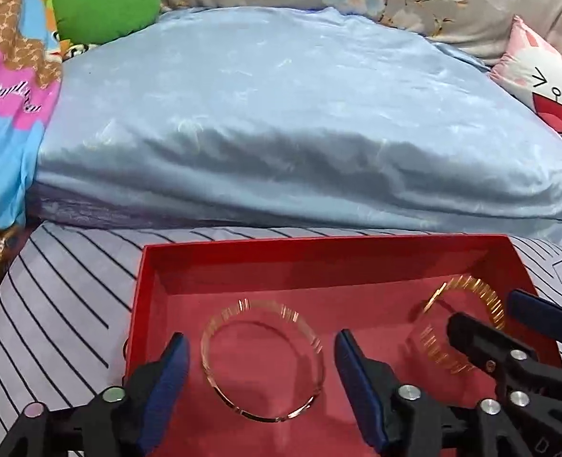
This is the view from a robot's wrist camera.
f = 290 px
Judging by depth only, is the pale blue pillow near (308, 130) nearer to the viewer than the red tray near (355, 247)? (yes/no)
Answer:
No.
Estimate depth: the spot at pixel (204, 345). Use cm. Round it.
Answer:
15
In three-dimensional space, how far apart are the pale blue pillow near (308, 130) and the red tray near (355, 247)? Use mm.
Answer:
138
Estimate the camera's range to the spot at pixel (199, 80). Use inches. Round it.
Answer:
12
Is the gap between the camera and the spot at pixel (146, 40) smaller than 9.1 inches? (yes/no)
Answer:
No.
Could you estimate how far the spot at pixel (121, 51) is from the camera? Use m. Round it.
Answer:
0.45
